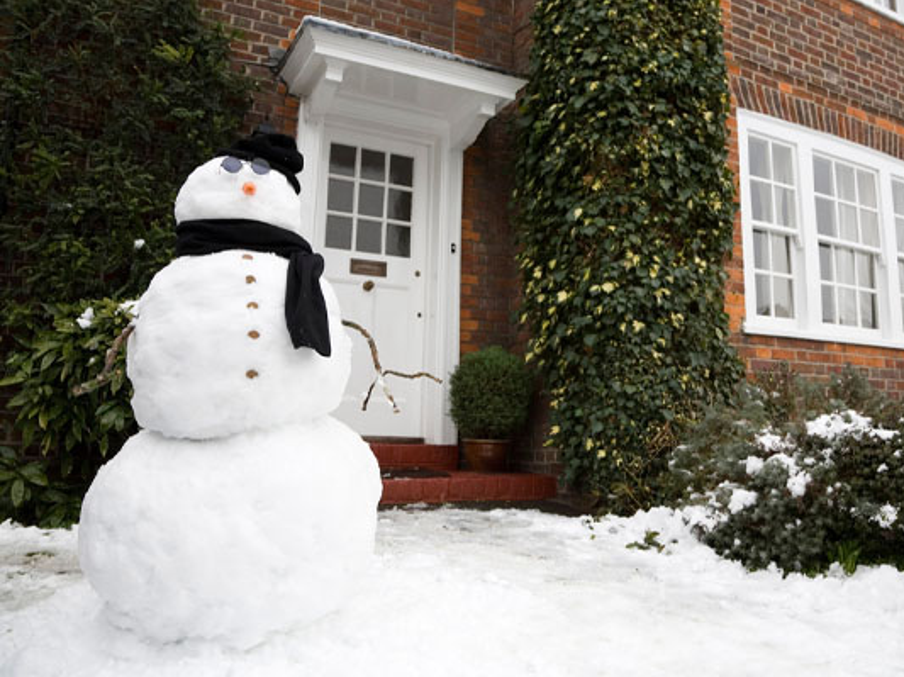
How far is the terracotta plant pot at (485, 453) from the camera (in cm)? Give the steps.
Opposite edges: (461, 455), (508, 455)
Actual size: about 39.8 cm
Apparent size = 508 - 461 = 47 px
Focal length: about 660 px
Depth = focal length * actual size / apparent size = 660 * 39.8 / 47 = 558.9 cm
